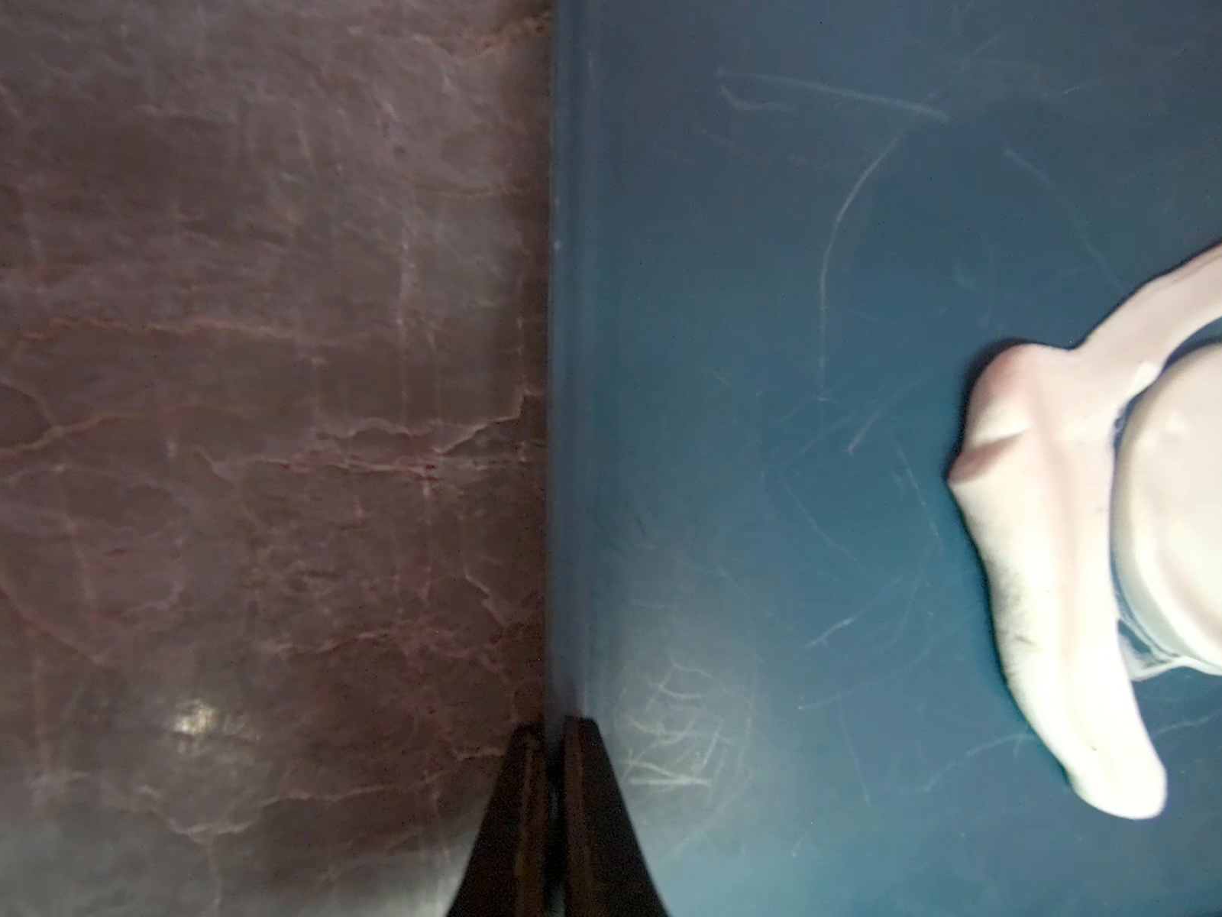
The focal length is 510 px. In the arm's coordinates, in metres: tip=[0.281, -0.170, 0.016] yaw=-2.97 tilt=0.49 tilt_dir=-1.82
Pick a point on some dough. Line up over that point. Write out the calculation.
Dough: pixel (1042, 556)
Spot straight below the gripper: (552, 737)
Gap right in the image ≈ 0.103 m
Gap up in the image ≈ 0.030 m
Image right, in the arm's axes = (cos(yaw), sin(yaw)) = (cos(-2.97), sin(-2.97)) = (-0.985, -0.171)
Image up, in the arm's axes = (-sin(yaw), cos(yaw)) = (0.171, -0.985)
Move = gap right * image right + gap up * image up = 0.103 * (-0.985, -0.171) + 0.030 * (0.171, -0.985) = (-0.096, -0.047) m
Goal = tip + move = (0.281, -0.170) + (-0.096, -0.047) = (0.185, -0.217) m
Length of the move = sqrt((-0.096)^2 + (-0.047)^2) = 0.107 m
Lined up before the move (within 0.02 m)? 0.107 >= 0.02, so no
